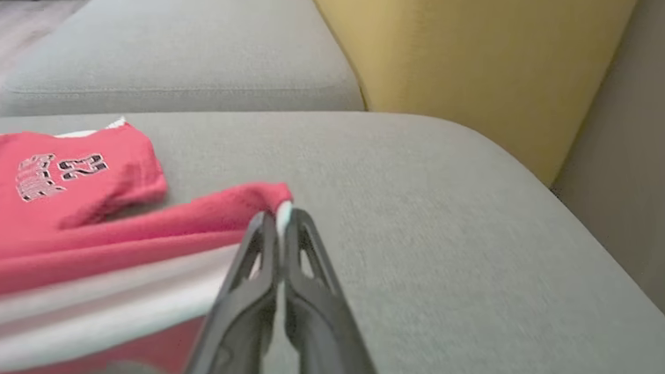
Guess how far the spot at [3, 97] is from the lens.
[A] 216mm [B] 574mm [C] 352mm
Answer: B
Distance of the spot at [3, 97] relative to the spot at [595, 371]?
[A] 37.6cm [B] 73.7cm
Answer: B
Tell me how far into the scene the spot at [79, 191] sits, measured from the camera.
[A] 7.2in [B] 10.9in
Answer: B
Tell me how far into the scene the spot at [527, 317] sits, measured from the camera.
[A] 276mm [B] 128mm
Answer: A
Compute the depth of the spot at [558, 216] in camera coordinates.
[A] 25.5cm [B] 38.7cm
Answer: B
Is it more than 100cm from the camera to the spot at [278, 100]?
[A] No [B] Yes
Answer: A
